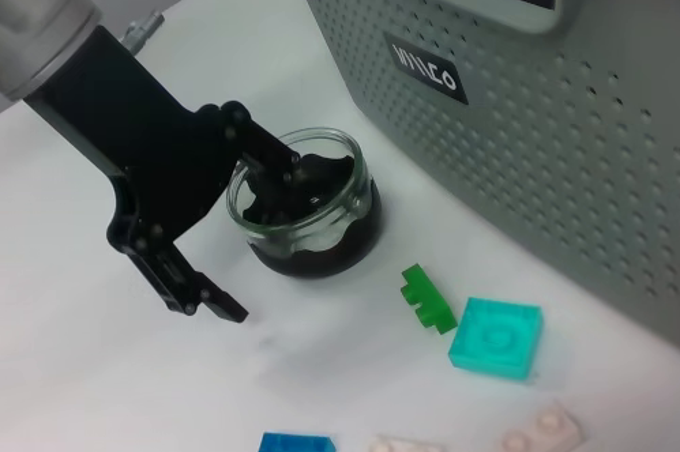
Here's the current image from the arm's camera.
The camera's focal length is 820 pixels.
Sliding a ruler held flat across the picture from its top edge downward, which of the cyan block at <496, 339> or the white block at <529, 448> does the ruler reach first? Answer: the cyan block
Which way should the camera pan to push the white block at <529, 448> further from the centre of the view, right or left? Answer: left
Suppose another picture is butted against this photo's right edge. Is the cyan block at <496, 339> nearer that shared border than the opposite edge? Answer: yes
